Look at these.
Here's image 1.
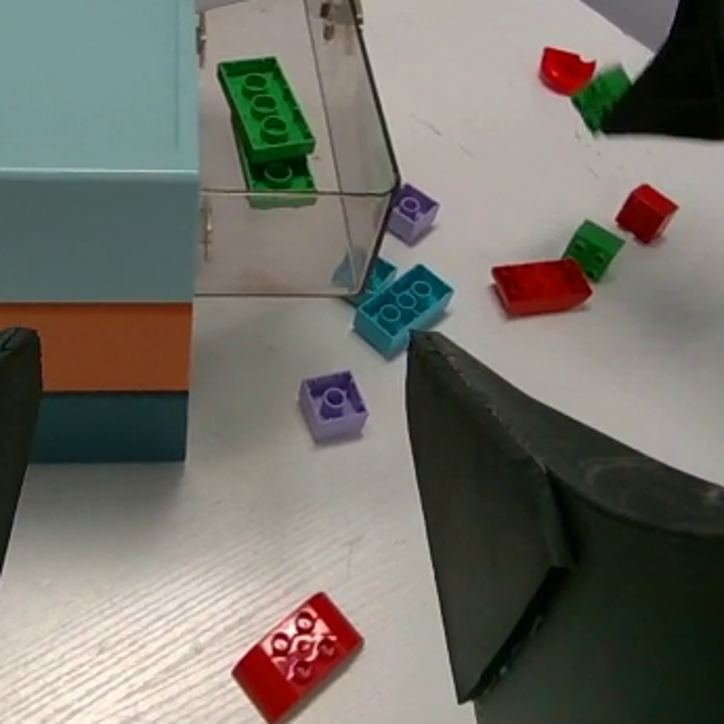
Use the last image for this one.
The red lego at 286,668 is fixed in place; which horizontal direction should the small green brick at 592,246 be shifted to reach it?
left
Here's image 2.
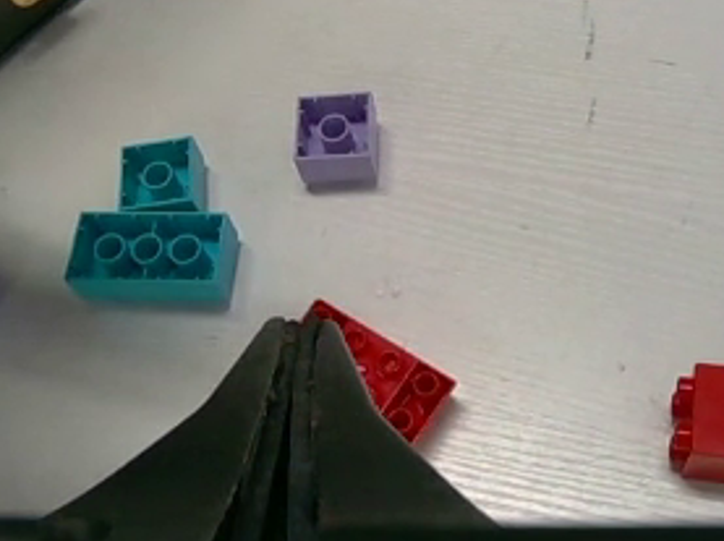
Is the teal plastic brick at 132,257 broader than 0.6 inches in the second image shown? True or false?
true
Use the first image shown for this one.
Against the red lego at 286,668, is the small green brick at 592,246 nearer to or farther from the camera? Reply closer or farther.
farther
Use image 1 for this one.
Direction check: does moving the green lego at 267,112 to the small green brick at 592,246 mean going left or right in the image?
right
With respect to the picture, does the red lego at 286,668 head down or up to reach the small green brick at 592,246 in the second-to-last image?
up
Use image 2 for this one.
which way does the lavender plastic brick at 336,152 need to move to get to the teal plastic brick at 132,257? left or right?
left
